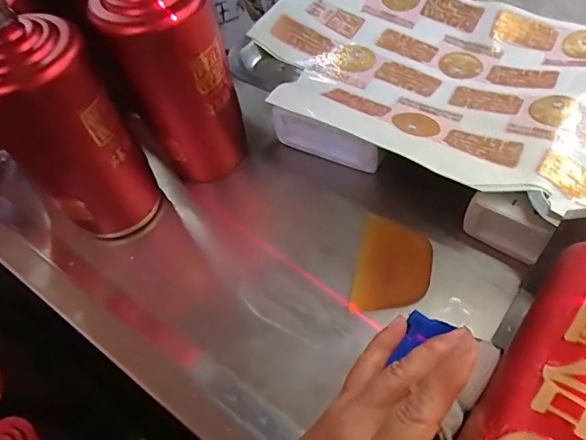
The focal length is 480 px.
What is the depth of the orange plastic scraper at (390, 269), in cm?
39.2
